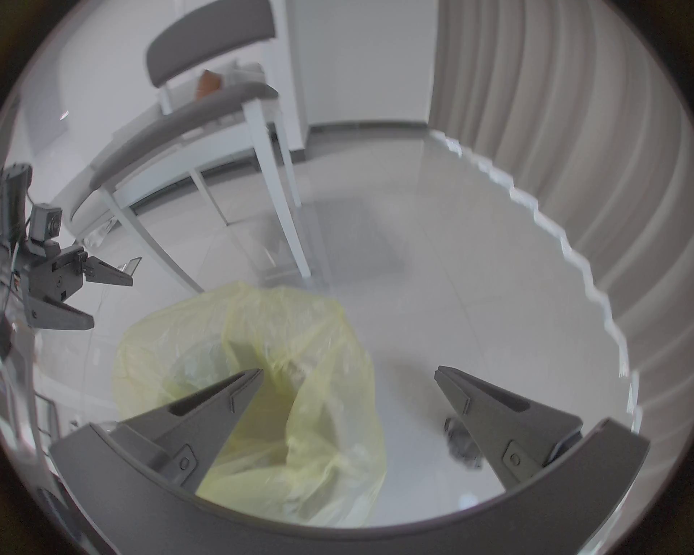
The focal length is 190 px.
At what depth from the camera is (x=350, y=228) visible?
0.63 meters

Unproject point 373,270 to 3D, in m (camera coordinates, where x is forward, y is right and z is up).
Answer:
(0.517, 0.074, 0.022)

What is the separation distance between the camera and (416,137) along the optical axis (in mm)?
1326

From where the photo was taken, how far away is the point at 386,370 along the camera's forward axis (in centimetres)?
36.6

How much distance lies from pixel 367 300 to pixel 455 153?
139.5 cm

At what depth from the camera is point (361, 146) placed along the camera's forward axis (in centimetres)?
115.6

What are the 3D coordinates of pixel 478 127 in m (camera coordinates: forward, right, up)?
(0.883, 0.884, 1.014)

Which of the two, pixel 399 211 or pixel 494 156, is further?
pixel 494 156

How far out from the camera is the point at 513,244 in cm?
55.2

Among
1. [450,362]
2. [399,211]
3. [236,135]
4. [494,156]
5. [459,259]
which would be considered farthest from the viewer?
[494,156]

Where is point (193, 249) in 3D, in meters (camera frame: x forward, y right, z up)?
(0.641, -0.640, 0.120)

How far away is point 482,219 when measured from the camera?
2.084 ft

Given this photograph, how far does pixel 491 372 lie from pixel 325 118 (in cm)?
196.8

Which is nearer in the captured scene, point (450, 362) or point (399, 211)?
point (450, 362)

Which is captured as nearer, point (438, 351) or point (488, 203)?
point (438, 351)

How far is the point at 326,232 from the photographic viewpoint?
0.62 metres

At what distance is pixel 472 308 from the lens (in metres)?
0.43

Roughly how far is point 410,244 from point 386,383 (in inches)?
16.10

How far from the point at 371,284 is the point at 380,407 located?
291 mm

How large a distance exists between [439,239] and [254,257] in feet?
2.01

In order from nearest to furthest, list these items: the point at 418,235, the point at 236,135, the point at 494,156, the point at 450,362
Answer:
1. the point at 236,135
2. the point at 450,362
3. the point at 418,235
4. the point at 494,156

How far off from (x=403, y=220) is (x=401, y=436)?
0.63 m

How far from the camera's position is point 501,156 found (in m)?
0.79
